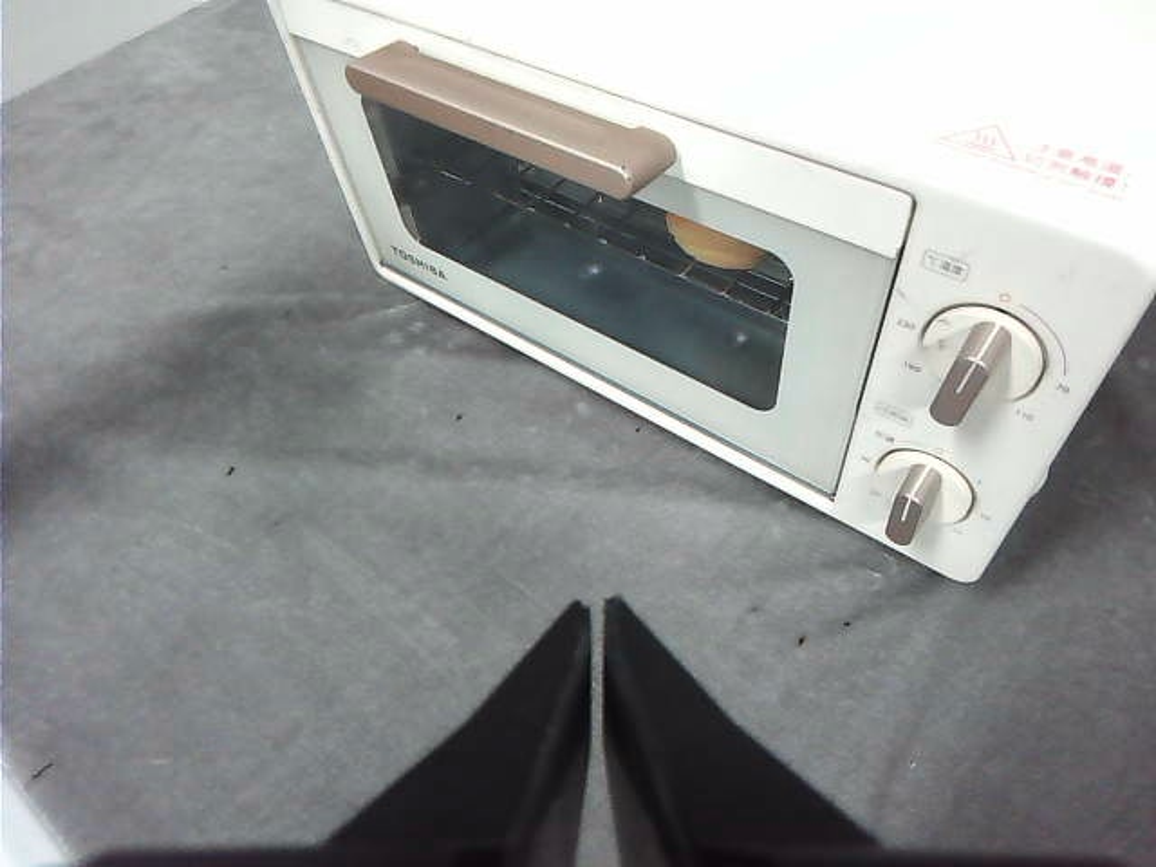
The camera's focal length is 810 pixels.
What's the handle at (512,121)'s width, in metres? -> 0.025 m
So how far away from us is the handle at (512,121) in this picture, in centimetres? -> 28.5 cm
